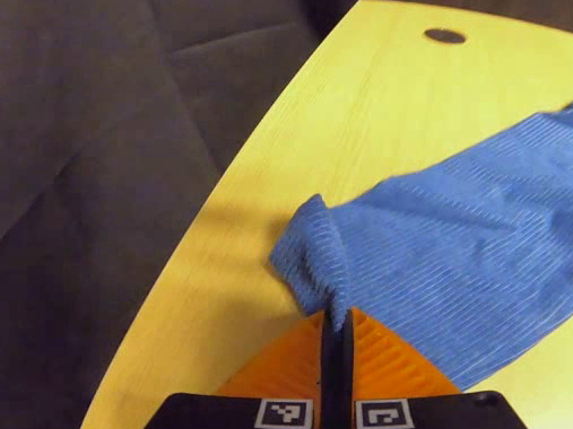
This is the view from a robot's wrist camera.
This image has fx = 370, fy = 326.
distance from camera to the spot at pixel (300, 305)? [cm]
~17.9 centimeters
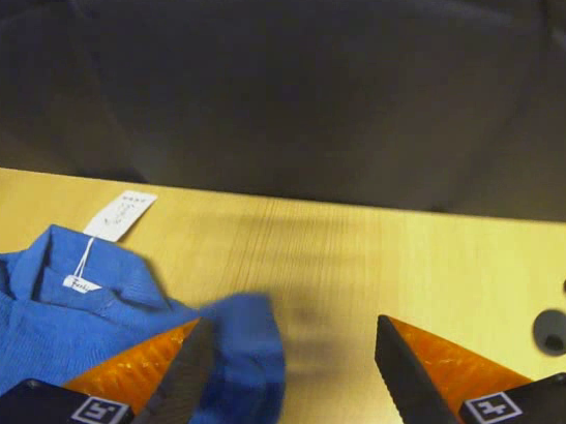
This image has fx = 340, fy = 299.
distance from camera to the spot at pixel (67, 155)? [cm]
~37.3 centimeters
